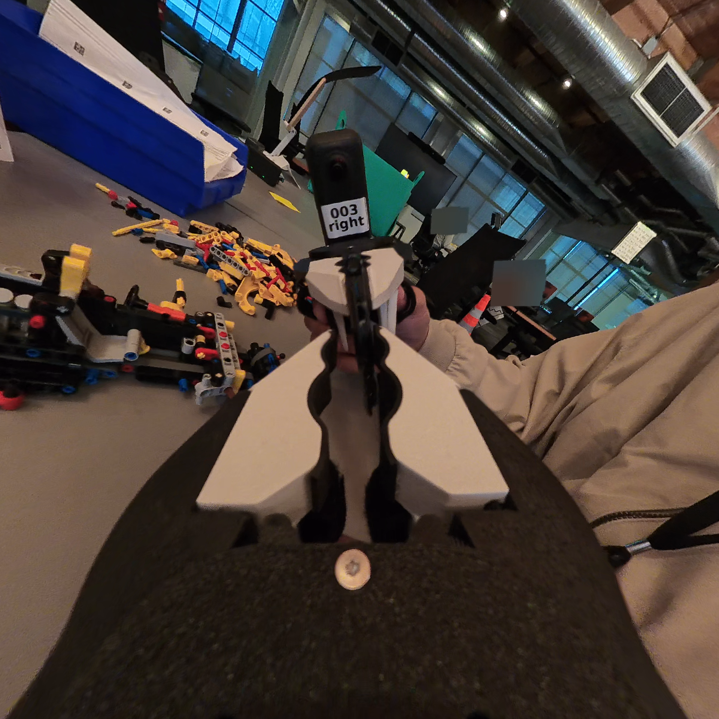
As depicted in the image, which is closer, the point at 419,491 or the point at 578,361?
the point at 419,491

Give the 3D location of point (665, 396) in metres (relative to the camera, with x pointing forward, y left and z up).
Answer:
(0.287, -0.291, -0.035)

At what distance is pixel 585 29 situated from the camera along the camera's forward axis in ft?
8.121

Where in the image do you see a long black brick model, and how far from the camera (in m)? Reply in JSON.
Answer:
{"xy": [117, 342], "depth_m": 0.192}

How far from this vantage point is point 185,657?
0.041m

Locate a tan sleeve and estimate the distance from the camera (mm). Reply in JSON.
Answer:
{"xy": [545, 389], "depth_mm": 375}

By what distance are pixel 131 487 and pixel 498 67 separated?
559.2 cm

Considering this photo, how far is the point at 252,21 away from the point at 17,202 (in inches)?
271.74

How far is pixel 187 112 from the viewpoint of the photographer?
48.9 centimetres

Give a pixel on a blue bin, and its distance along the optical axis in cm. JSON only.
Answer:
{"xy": [97, 117], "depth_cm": 35.0}

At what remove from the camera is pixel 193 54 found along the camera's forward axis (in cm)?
430.1

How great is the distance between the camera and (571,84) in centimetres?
358.7

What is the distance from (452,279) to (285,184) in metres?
0.755

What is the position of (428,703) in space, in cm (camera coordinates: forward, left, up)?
(3.7, -0.9, -4.3)

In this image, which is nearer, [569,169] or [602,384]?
[602,384]

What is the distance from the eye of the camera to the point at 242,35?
4.732 meters

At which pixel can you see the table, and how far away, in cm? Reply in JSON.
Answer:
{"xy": [78, 486], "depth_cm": 14.4}

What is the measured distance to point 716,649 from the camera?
0.564 feet

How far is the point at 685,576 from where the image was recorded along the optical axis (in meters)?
0.206

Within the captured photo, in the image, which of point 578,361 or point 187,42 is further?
point 187,42

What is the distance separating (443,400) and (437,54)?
6141 mm
